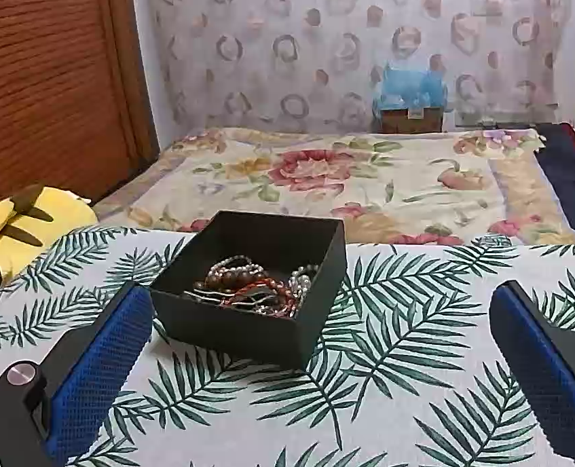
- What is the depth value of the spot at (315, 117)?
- About 222.0 centimeters.
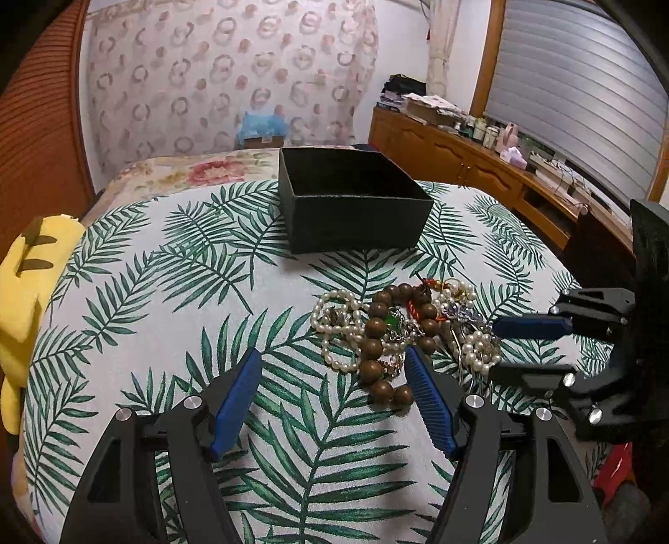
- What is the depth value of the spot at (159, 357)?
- About 13.6 centimeters.
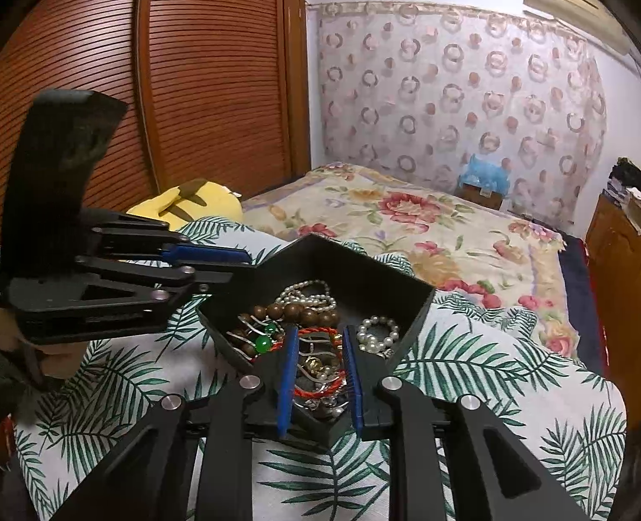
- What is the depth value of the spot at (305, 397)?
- About 13.5 centimeters.
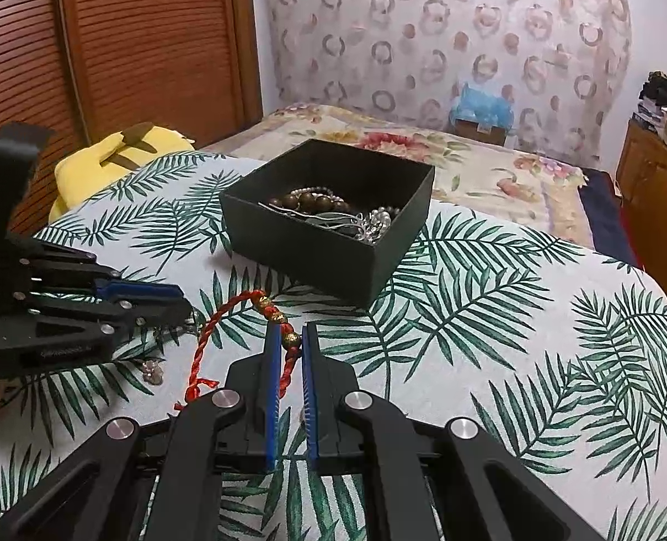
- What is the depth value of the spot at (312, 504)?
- About 13.6 centimeters.
